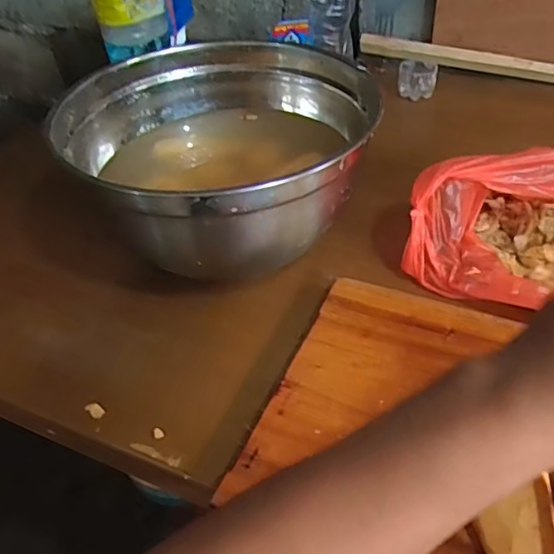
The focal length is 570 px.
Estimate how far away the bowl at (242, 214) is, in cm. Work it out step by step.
Endpoints: (44, 121), (379, 121)
Real size ≈ 34.6 cm
Apparent size = 379 − 44 = 335 px
Depth = focal length × real size / apparent size = 570 × 34.6 / 335 = 58.9 cm
